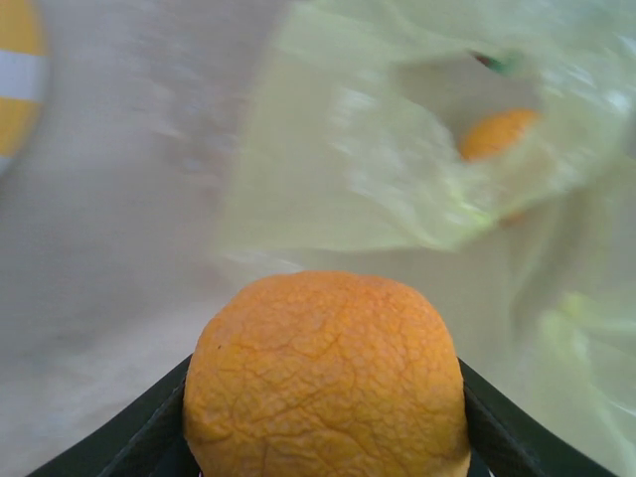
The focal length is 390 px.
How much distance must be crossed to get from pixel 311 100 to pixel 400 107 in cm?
7.9

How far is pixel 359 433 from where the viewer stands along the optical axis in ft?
0.20

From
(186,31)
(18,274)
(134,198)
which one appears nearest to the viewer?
(18,274)

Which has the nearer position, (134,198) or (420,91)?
(134,198)

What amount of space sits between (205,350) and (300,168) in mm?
205

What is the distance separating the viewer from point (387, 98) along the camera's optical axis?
316 millimetres

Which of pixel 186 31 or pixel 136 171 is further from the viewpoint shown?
pixel 186 31

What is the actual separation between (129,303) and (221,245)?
5.9 centimetres

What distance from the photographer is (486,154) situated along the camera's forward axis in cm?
28.9

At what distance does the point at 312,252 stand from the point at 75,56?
0.626ft

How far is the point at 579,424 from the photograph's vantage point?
28.6cm

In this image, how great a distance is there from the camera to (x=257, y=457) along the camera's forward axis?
6.1 cm

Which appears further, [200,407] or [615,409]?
[615,409]

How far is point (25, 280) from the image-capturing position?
19.3 centimetres

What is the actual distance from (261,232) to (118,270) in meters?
0.08

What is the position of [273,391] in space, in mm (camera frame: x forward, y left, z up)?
(65, 7, -26)

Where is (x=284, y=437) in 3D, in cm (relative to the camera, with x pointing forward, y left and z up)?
(6.1, 0.5, -3.2)

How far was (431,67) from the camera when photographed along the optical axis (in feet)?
1.14

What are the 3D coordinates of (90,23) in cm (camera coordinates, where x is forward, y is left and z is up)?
(24.5, 14.3, 13.6)

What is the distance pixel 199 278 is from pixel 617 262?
14.71 inches

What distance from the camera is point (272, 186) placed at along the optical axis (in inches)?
10.10

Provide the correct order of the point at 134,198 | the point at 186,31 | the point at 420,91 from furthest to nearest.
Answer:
the point at 420,91, the point at 186,31, the point at 134,198

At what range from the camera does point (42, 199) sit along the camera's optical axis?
206 mm
